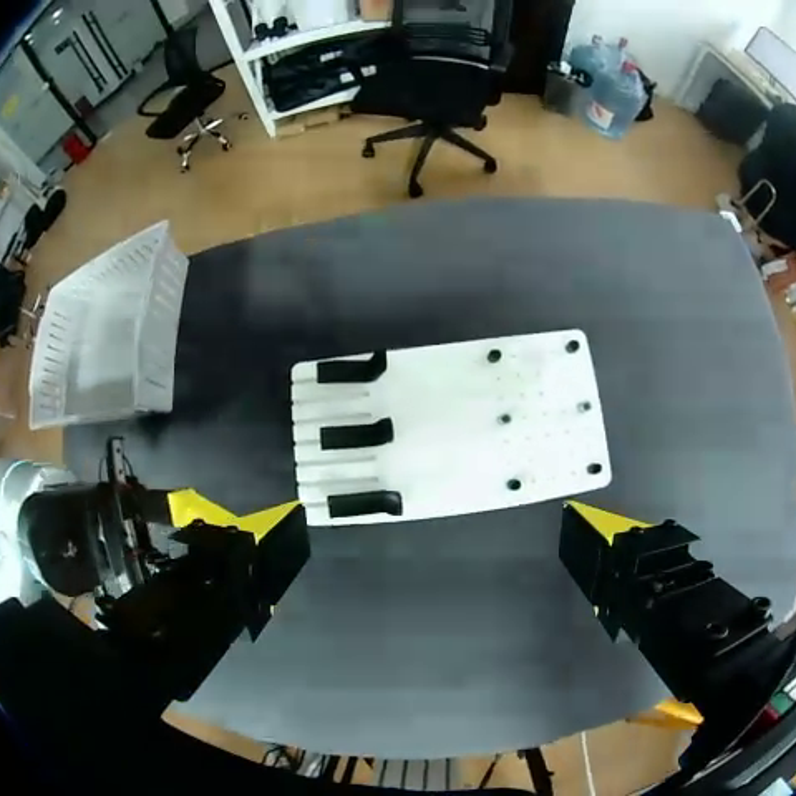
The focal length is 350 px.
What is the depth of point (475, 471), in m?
0.31
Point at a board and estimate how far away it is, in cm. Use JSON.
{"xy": [483, 417], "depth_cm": 31.9}
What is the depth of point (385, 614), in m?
0.28
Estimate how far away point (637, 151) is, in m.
1.37
